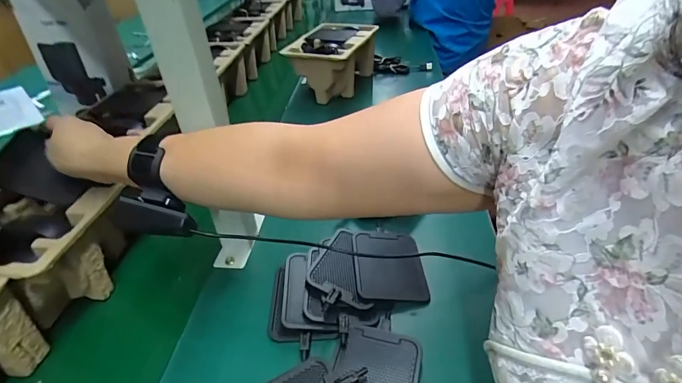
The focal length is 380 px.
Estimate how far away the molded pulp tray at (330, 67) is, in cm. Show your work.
Opposite edges: (279, 53), (374, 53)
Physical size ≈ 20.9 cm
Size in pixels = 374 - 279 = 95 px
Depth = focal length · physical size / size in pixels = 380 · 20.9 / 95 = 83.6 cm
